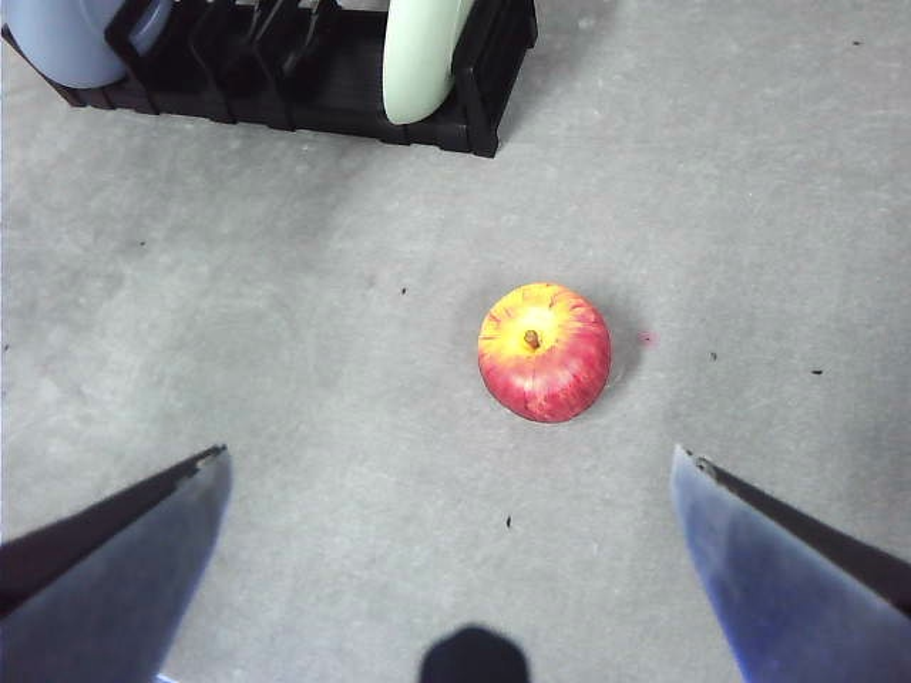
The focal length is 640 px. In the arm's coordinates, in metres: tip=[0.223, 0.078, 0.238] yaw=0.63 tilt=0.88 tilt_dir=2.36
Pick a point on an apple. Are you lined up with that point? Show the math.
Apple: pixel (544, 352)
Where the gripper would land if it went straight down: (545, 597)
Gap right in the picture ≈ 0.010 m
Gap up in the picture ≈ 0.108 m
Picture right, in the arm's axes = (cos(yaw), sin(yaw)) = (cos(0.63), sin(0.63)) = (0.808, 0.589)
Picture up, in the arm's axes = (-sin(yaw), cos(yaw)) = (-0.589, 0.808)
Move = gap right × picture right + gap up × picture up = 0.010 × (0.808, 0.589) + 0.108 × (-0.589, 0.808) = (-0.056, 0.093) m
New position = tip + move = (0.223, 0.078) + (-0.056, 0.093) = (0.167, 0.171) m
Length of the move = √((-0.056)² + 0.093²) = 0.109 m
Lined up (within 0.02 m)? 0.109 ≥ 0.02, so no
